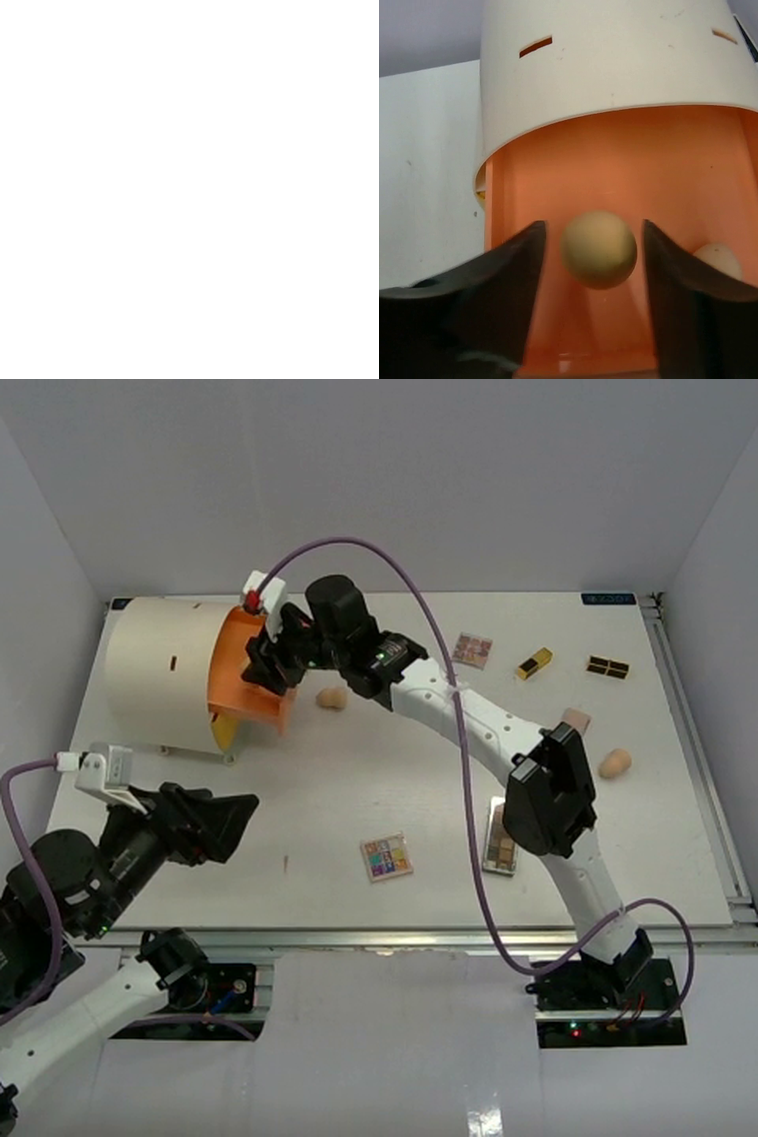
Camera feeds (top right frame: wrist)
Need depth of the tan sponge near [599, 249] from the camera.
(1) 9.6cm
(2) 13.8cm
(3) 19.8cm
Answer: 2
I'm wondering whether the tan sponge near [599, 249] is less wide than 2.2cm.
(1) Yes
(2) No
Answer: 2
